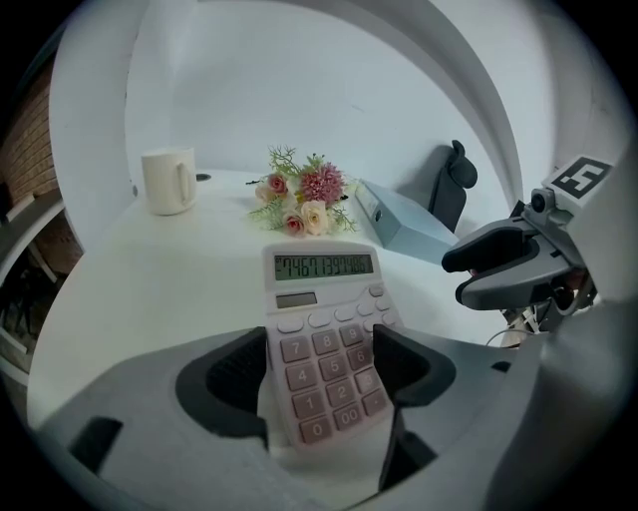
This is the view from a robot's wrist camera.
1. How far are the surface at [408, 322] and the surface at [303, 266] from each other? Give it in centimeters.
15
2. How far are the surface at [288, 278] and the surface at [414, 159] from each other? Give it in centimeters.
76
3. How far are the surface at [314, 276] and the surface at [220, 127] from each other? Give it in centimeters.
53
4. What's the z-distance of the surface at [192, 167] from the camera? Give it in centimeters.
17
5. the surface at [220, 127] or the surface at [408, 322] nearer to camera
surface at [408, 322]
6. I want to know how far the surface at [314, 276] is from the camera. Give it in centimeters.
12
